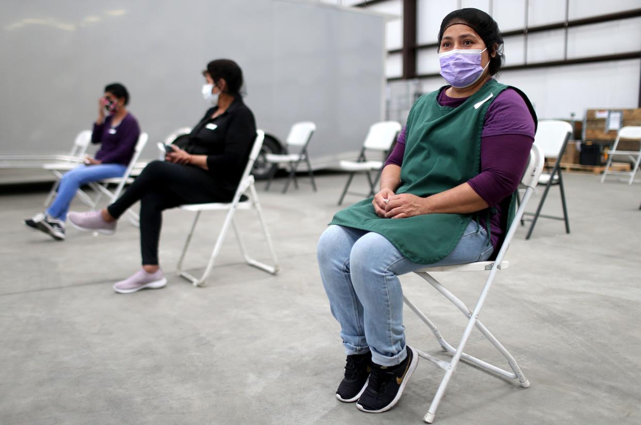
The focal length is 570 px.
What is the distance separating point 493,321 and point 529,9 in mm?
11089

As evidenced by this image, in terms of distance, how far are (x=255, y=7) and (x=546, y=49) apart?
6.89 m

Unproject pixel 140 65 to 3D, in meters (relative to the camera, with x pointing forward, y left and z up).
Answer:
(6.71, 2.11, 1.72)

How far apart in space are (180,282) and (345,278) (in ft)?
5.59

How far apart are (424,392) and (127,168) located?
346cm

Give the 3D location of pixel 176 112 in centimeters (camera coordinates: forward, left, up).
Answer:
(701, 176, 123)

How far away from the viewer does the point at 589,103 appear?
35.5ft

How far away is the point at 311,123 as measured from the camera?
23.4ft

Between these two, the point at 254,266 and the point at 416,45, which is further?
the point at 416,45

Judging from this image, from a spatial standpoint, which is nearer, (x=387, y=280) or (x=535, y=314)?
(x=387, y=280)

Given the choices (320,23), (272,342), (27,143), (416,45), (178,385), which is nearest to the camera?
(178,385)

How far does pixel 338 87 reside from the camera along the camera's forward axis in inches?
333

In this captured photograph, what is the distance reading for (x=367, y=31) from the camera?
8.64 m

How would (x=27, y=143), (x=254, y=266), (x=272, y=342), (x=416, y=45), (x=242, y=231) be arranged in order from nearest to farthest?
1. (x=272, y=342)
2. (x=254, y=266)
3. (x=242, y=231)
4. (x=27, y=143)
5. (x=416, y=45)

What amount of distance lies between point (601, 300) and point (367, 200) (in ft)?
4.81

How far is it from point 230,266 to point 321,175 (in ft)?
19.0

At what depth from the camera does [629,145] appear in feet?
29.8

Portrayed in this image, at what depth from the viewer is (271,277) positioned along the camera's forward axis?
3217 mm

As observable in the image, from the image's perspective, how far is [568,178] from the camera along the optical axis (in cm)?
839

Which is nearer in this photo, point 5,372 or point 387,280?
point 387,280

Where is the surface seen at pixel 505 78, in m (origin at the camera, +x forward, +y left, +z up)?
(12.65, -4.08, 2.95)

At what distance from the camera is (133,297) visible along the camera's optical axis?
9.48 ft

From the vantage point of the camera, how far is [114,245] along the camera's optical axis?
4102 millimetres
